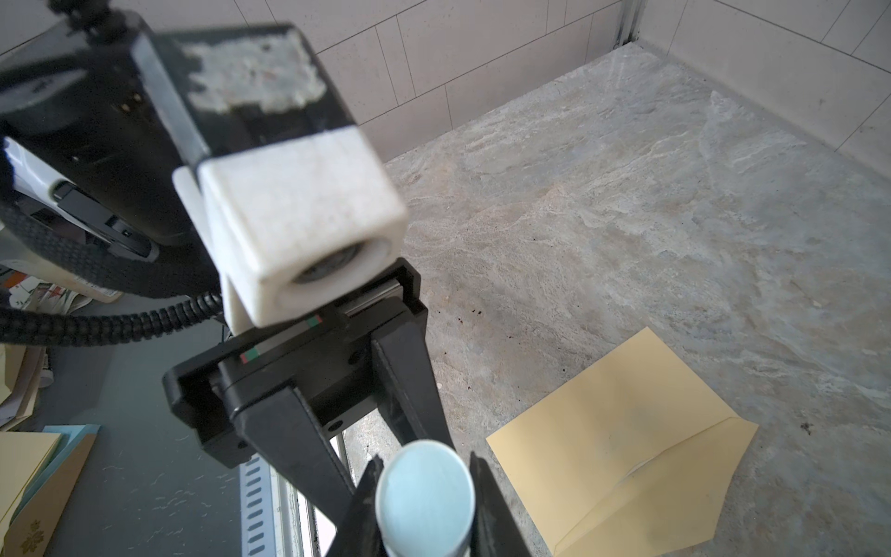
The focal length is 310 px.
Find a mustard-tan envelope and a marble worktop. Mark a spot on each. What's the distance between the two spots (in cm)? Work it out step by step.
Mustard-tan envelope: at (627, 443), depth ≈ 31.3 cm
Marble worktop: at (627, 217), depth ≈ 42.9 cm
Offset across the image ≈ 25.1 cm
Depth offset = 42.9 − 31.3 = 11.6 cm
Distance = √(offset across the image² + depth offset²) = √(25.1² + 11.6²) = 27.7 cm
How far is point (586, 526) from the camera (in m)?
0.29
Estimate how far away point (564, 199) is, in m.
0.47
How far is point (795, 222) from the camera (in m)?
0.38
